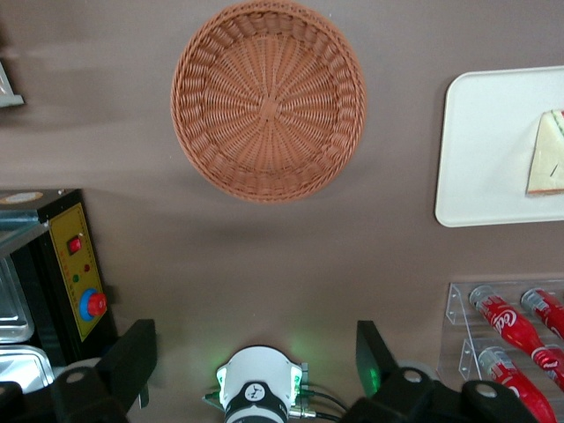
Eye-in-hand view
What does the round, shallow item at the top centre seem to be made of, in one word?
wicker
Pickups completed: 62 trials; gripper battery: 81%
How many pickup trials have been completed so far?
62 trials
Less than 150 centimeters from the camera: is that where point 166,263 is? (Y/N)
Y
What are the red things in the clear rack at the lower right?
red bottles
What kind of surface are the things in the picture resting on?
They are resting on a plain, smooth greyish-brown surface.
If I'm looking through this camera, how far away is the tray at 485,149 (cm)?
Approximately 58.8 centimeters
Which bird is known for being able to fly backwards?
the hummingbird
